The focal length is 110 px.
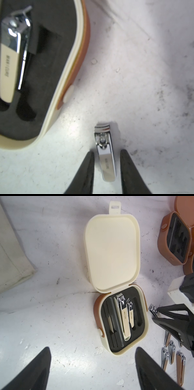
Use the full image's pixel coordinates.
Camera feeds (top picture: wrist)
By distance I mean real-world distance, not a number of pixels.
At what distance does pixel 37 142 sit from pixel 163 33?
4.27 inches

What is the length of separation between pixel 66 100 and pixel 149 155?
3.33 inches

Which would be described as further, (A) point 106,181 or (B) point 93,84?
(A) point 106,181

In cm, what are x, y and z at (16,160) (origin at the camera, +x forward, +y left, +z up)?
(10.8, 7.3, -5.4)

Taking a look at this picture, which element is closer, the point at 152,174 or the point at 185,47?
the point at 185,47

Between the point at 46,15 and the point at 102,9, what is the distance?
0.033 meters

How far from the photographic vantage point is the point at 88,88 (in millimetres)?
82

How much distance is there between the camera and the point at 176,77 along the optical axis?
7.4 centimetres

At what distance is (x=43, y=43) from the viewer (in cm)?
6.4

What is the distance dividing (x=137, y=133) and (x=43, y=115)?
73mm

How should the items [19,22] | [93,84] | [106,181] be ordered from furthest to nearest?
[106,181]
[93,84]
[19,22]

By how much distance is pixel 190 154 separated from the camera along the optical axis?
0.298 ft

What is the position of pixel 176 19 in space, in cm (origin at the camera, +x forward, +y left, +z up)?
(6.5, -5.1, 4.6)

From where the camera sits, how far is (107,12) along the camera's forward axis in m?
0.067

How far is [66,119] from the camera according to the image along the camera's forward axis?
9.1 centimetres

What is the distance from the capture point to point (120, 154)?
0.301 feet

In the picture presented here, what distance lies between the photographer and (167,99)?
0.079 meters

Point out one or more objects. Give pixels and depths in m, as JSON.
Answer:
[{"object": "small silver clipper", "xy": [106, 166], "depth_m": 0.094}]
